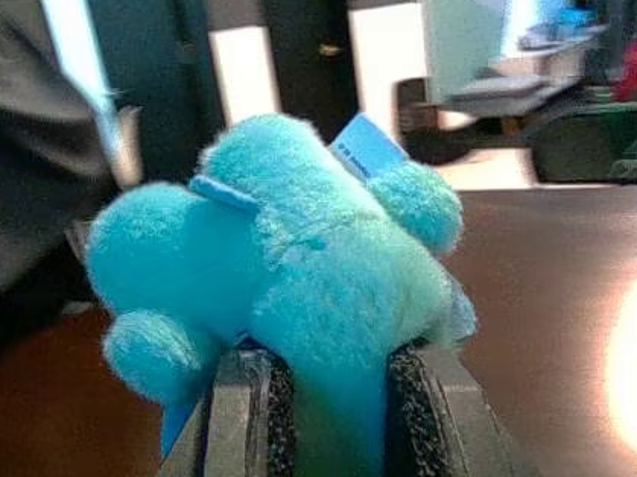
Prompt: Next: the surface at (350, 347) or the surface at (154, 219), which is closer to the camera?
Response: the surface at (350, 347)

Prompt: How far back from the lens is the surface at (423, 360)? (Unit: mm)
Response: 91mm

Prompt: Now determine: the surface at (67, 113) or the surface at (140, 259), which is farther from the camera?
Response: the surface at (67, 113)

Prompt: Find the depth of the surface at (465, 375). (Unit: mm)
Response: 88mm

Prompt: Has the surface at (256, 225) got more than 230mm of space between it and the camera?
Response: no

